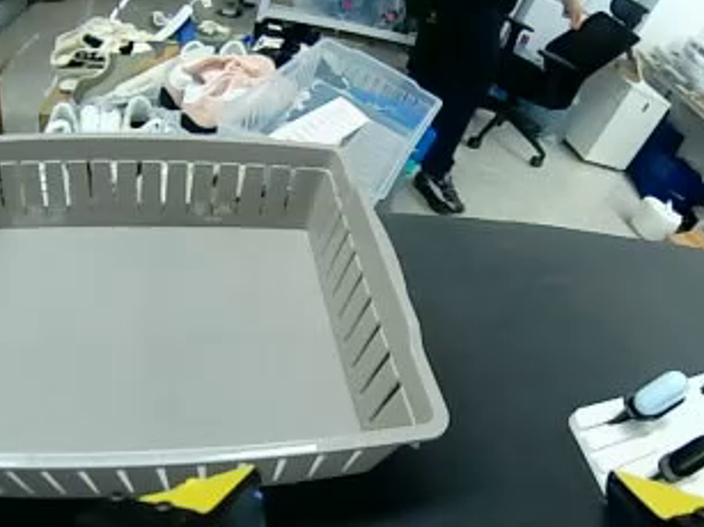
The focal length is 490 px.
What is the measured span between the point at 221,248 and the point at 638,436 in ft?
1.235

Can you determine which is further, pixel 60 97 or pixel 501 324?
pixel 60 97

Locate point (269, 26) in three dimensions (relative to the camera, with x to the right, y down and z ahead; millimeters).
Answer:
(-248, -646, 1205)

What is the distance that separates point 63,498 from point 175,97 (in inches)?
29.00

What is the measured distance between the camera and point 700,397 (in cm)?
38.7

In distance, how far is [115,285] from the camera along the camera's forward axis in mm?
325

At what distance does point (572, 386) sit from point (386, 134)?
1.757ft

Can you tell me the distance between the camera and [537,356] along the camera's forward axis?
383 millimetres

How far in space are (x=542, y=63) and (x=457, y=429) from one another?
98.54 inches

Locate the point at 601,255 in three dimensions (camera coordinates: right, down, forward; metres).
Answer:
(0.303, -0.013, 0.535)

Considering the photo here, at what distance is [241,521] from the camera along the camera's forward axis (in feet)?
0.313

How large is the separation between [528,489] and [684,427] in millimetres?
198

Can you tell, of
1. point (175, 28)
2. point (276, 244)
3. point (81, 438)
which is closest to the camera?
point (81, 438)

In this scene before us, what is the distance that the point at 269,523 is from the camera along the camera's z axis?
0.240 m

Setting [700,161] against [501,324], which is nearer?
[501,324]

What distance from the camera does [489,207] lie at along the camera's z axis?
80.47 inches

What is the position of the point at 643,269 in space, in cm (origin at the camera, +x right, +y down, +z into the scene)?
(37.3, 0.3, 54.4)

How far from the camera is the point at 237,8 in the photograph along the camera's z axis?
2982mm

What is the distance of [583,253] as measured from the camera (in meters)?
0.525

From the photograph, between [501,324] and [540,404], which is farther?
[501,324]

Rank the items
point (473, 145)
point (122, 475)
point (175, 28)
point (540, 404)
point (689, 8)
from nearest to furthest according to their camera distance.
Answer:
point (122, 475)
point (540, 404)
point (175, 28)
point (473, 145)
point (689, 8)

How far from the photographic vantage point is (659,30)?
281.3cm

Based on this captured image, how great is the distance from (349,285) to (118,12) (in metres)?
3.231
